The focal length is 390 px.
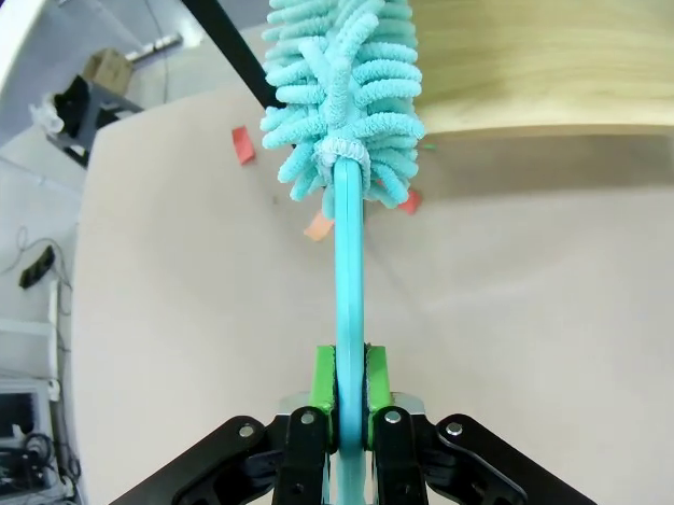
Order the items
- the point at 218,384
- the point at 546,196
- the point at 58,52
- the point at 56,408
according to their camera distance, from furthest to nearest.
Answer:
1. the point at 58,52
2. the point at 56,408
3. the point at 218,384
4. the point at 546,196

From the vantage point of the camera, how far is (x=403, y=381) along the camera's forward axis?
34.0 centimetres

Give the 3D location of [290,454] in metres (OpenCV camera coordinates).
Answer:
(-0.012, 0.053, 0.093)

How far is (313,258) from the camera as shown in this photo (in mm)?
384

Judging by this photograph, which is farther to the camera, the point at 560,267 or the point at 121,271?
the point at 121,271

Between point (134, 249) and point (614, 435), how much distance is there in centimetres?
57.4

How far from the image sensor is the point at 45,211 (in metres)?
1.76

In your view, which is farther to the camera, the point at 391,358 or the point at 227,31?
the point at 391,358

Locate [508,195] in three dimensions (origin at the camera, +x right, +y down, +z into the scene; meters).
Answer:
(0.165, -0.056, 0.350)

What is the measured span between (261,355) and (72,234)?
5.872 feet

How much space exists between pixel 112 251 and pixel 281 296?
0.25m

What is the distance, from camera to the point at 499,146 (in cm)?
36.2

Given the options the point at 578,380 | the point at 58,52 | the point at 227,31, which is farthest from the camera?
the point at 58,52

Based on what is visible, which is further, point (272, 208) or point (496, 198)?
point (272, 208)

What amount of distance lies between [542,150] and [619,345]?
0.21 metres

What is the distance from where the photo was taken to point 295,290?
0.38 meters

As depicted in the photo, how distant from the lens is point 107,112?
1425 millimetres

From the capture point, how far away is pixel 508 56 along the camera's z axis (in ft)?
0.69

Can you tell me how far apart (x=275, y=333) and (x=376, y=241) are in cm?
13.4

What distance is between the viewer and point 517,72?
0.21 meters

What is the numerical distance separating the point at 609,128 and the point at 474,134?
8.9 centimetres

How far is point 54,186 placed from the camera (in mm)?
1289

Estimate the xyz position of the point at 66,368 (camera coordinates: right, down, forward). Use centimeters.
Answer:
(-129.4, 54.6, 148.9)
